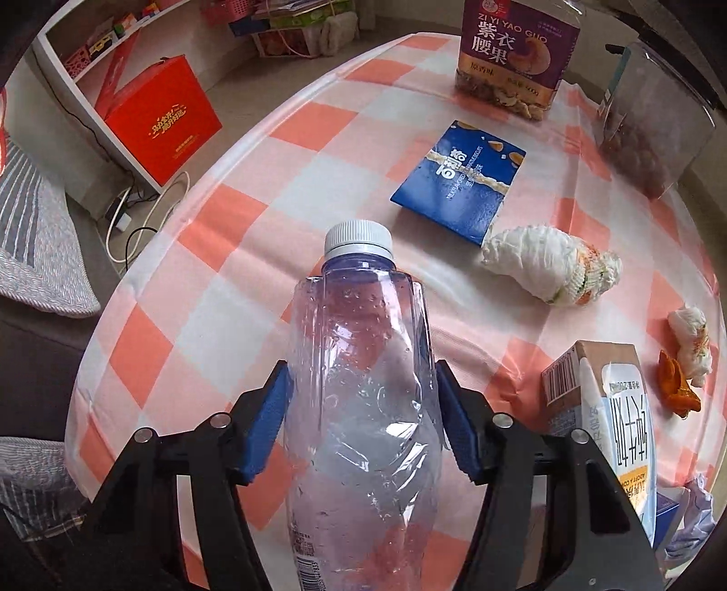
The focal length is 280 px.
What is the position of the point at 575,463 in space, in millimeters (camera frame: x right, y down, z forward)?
(59, 46, 50)

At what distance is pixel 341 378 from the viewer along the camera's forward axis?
94 mm

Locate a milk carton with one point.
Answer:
(618,409)

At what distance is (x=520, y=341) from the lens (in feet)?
0.422

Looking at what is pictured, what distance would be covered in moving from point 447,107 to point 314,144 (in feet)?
0.393

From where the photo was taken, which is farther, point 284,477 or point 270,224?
point 270,224

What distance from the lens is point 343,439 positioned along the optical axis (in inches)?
3.27

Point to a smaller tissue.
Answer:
(690, 336)

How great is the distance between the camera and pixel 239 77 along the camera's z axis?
77.2 cm

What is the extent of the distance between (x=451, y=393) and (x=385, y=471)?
0.116 feet

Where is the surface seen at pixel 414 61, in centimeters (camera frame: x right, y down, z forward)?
(5.7, -26.6, 22.9)

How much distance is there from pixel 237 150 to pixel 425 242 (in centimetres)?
17.5

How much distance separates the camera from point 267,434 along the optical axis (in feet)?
0.271

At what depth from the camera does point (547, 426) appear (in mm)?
107

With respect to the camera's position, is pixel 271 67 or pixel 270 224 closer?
pixel 270 224

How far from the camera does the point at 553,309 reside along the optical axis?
0.131 metres

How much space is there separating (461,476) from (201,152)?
2.841ft

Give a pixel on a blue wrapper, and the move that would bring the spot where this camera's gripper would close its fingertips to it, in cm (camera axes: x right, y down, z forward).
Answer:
(461,188), offset (5.4, -9.7, 1.3)

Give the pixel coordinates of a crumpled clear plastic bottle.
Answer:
(363, 395)

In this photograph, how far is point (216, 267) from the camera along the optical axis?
0.162 metres

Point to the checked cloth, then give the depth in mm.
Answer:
(236, 227), 171 mm

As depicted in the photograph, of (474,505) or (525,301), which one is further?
(525,301)
